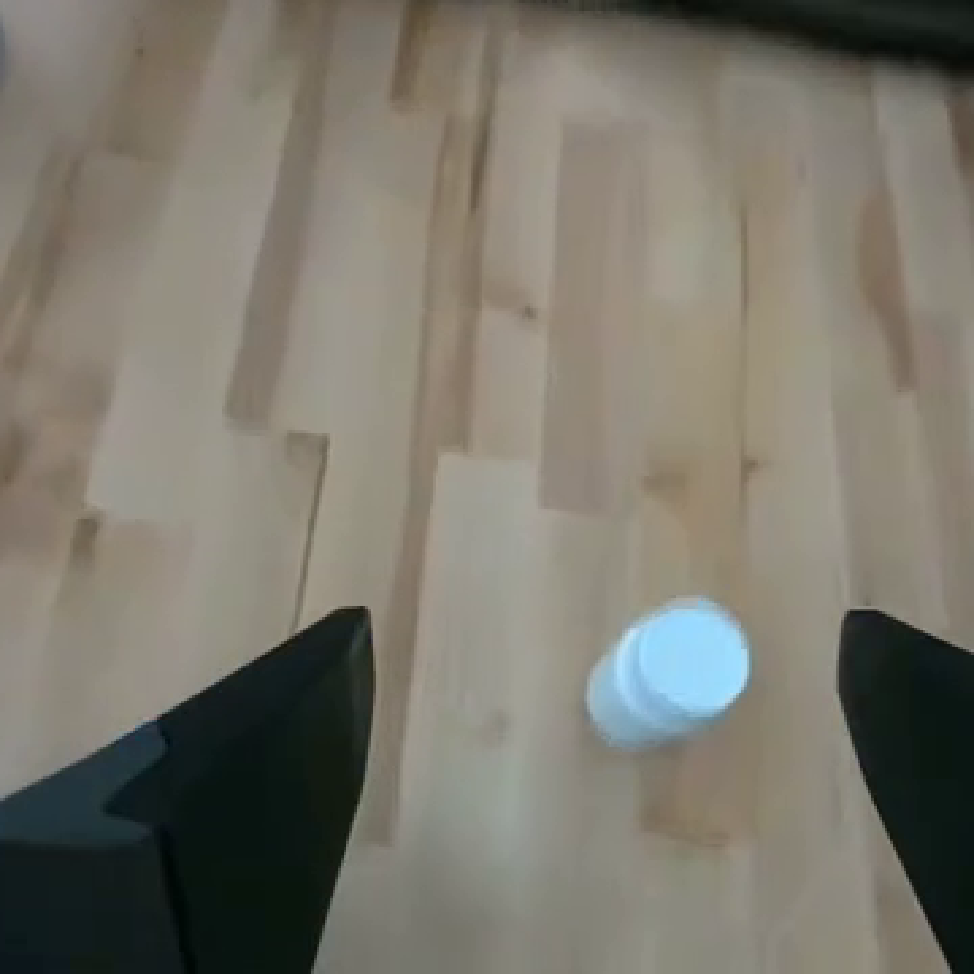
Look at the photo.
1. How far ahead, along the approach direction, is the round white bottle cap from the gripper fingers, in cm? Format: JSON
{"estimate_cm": 13.9}
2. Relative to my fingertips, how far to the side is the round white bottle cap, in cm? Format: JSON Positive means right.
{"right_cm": 3.8}
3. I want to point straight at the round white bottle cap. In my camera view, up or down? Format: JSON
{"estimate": "down"}
